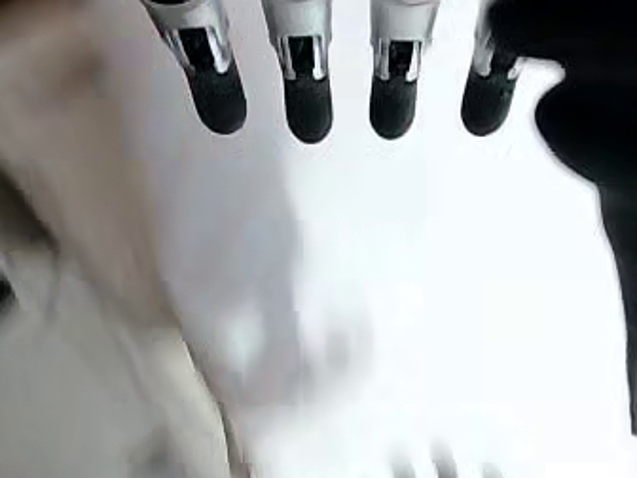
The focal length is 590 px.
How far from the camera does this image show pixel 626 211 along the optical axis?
0.071 m

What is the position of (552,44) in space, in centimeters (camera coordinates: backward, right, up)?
(-6.5, 2.5, 2.0)

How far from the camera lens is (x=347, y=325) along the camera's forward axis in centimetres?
50.6

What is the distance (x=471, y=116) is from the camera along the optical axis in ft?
0.641

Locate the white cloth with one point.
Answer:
[457, 289]

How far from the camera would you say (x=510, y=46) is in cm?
7.0

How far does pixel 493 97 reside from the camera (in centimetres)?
18.6

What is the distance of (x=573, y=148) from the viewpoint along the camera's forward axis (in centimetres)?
7.0

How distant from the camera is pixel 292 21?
0.529 ft

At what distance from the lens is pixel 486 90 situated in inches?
7.20
